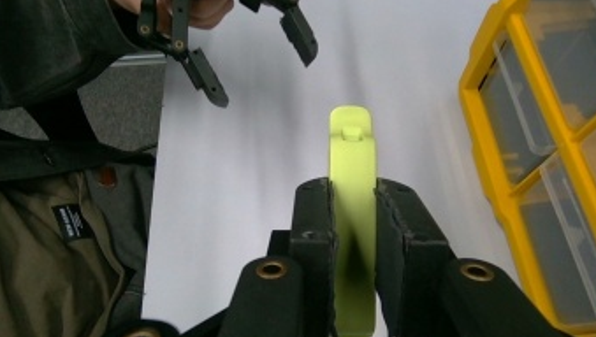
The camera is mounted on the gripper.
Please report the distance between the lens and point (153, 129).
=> Close to 1147 mm.
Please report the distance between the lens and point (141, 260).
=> Close to 451 mm.
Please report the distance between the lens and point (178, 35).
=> Close to 264 mm.
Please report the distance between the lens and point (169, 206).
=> Close to 373 mm.
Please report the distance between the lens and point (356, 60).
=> Close to 444 mm.
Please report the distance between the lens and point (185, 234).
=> Close to 361 mm.
